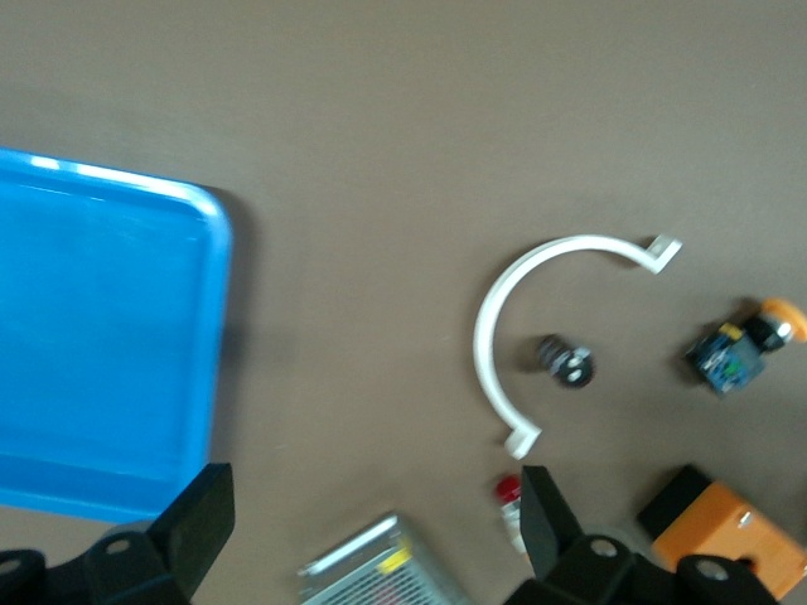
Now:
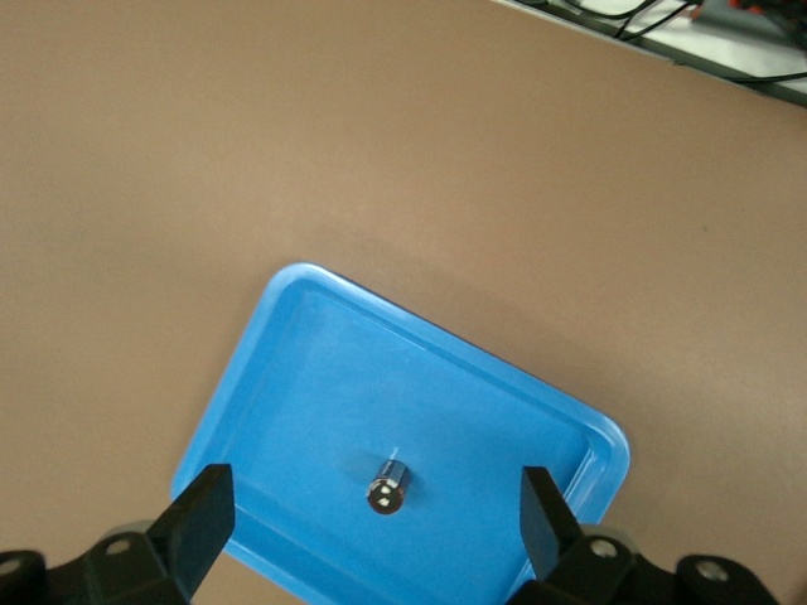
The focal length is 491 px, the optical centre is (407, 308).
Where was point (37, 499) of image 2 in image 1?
out of view
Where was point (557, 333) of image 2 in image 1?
[126, 111]
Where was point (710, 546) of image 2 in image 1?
[370, 294]
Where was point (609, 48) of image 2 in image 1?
out of view
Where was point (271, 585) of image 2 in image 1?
out of view
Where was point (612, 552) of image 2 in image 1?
on the gripper
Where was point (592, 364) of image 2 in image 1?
[177, 136]
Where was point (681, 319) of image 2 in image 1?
[253, 49]
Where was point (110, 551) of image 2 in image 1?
on the gripper
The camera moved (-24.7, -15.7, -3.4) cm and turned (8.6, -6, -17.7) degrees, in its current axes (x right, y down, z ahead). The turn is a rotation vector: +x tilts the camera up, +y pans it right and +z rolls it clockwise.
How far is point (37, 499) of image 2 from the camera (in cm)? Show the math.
Same point in image 1: out of view, so can't triangulate
Depth by eye ~ 47.8 cm
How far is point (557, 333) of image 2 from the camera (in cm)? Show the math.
Same point in image 1: (126, 111)
Lens distortion: small
With the camera's turn undone = (126, 111) rotated by (-8.6, 6, 17.7) degrees = (257, 138)
Parallax in x = 257 - 557 = -300 px
Pixels from centre = 257 - 407 = -150 px
Depth = (focal length * move right - pixels from centre * move ahead) / parallax = (491 * (-24.7) - (-150) * (-3.4)) / (-300) = (-12127.7 - 510) / (-300) = -12637.7 / (-300) = 42.1 cm
